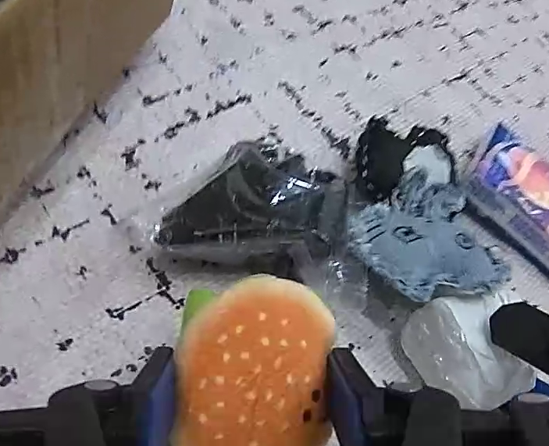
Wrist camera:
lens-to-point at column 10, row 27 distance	0.13 m.
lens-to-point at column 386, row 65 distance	0.30 m.
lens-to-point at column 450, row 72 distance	0.31 m.
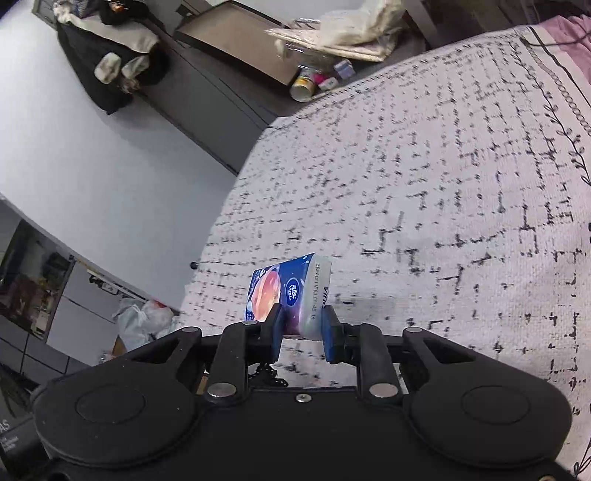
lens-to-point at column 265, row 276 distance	0.17 m.
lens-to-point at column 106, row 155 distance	1.11 m.
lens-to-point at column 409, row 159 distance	0.29 m.
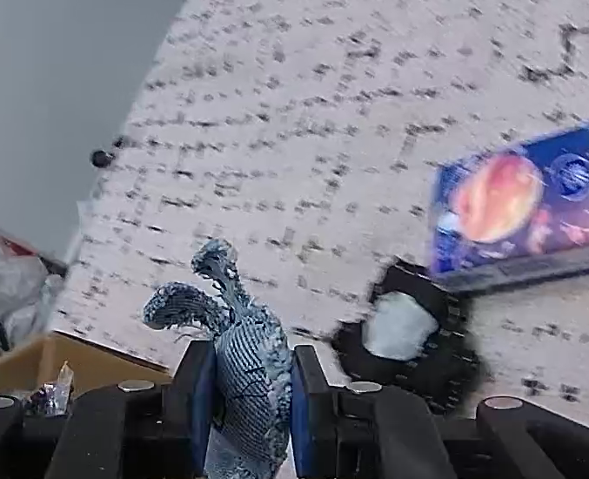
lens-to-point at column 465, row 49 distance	0.30 m.
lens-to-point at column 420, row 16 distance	0.34 m.
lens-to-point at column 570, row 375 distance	0.20 m.
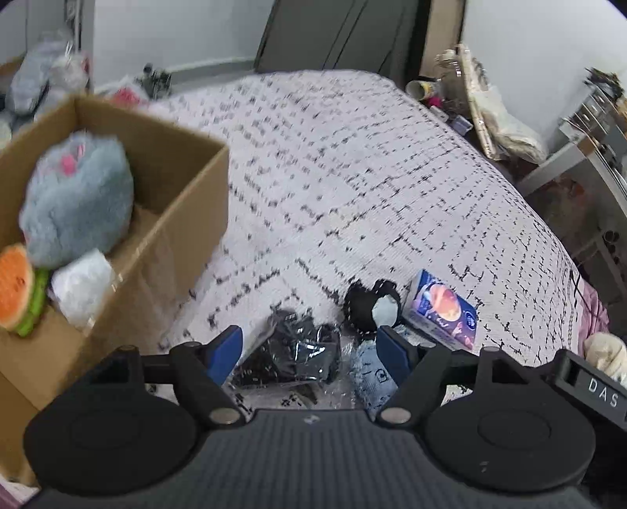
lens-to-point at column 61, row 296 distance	0.13 m.
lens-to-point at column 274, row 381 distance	0.16 m.
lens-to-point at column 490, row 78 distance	0.74 m.
